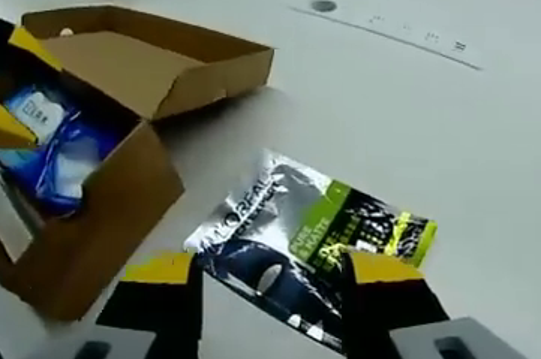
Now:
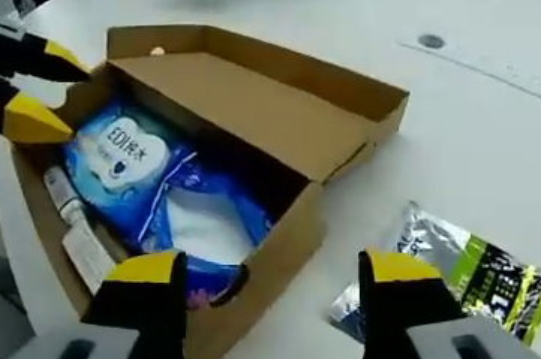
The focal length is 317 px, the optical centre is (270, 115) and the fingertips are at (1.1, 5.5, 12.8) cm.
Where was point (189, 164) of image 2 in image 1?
[74, 121]
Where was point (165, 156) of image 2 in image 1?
[61, 118]
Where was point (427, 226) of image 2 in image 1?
[286, 171]
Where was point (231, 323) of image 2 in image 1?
[89, 249]
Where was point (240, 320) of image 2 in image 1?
[100, 249]
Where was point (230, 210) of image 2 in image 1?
[94, 154]
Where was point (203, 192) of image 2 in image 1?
[80, 142]
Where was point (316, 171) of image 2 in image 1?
[151, 112]
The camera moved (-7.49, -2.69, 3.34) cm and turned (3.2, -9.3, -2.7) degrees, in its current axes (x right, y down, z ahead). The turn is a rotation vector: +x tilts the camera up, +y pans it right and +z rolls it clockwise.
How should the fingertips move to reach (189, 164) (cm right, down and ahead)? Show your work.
Match in image 1: (74, 121)
Lens distortion: too large to triangulate
Estimated depth: about 25.1 cm
Right of the camera: about -6.6 cm
Down from the camera: about 4.0 cm
From the fingertips = (right, down, depth) - fingertips = (-6.6, 4.0, 25.1) - (1.1, 5.5, 12.8) = (-7.7, -1.5, 12.3) cm
Between the fingers? no
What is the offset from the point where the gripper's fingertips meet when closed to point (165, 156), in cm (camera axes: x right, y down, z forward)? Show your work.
Match in image 1: (61, 118)
Lens distortion: too large to triangulate
Estimated depth: about 27.7 cm
Right of the camera: about -9.6 cm
Down from the camera: about 3.7 cm
From the fingertips = (right, down, depth) - fingertips = (-9.6, 3.7, 27.7) - (1.1, 5.5, 12.8) = (-10.7, -1.8, 14.9) cm
Between the fingers? no
